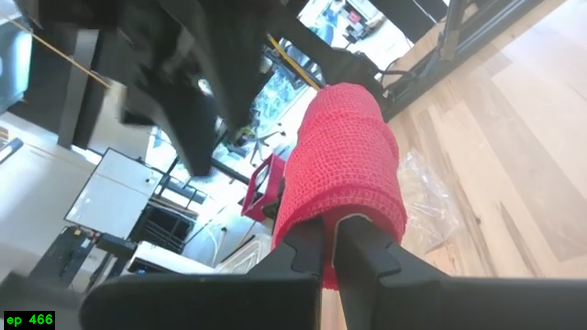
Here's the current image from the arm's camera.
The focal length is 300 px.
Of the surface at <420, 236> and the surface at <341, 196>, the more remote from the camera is the surface at <420, 236>.
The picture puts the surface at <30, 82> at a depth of 340.4 cm.
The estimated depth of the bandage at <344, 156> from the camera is 10.5 cm.
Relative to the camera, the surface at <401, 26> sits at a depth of 84.9 cm.
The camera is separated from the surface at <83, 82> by 342.0 cm.
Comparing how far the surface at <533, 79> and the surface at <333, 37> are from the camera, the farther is the surface at <333, 37>.
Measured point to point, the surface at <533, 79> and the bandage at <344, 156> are 41.4 cm apart.
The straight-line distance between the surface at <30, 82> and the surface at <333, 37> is 350.2 cm.
